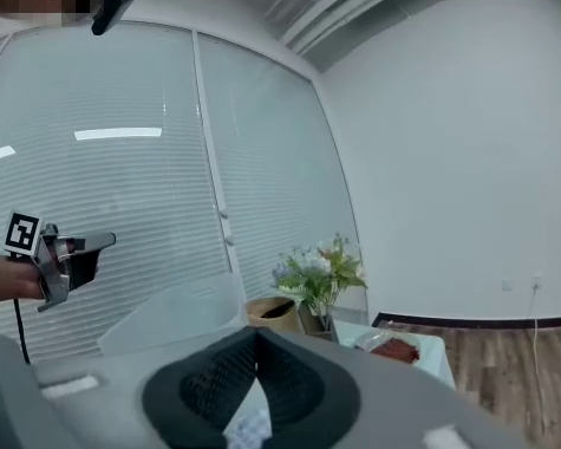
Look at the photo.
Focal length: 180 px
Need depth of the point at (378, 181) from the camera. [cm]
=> 145.0 centimetres from the camera.
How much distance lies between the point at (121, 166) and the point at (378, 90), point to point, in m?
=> I get 1.930 metres.
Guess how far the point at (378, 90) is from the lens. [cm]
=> About 131.6 centimetres from the camera.
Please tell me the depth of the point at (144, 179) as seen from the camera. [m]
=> Roughly 0.506 metres.
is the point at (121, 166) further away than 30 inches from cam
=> nope
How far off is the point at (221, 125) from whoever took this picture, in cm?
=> I'd say 74.8 centimetres.
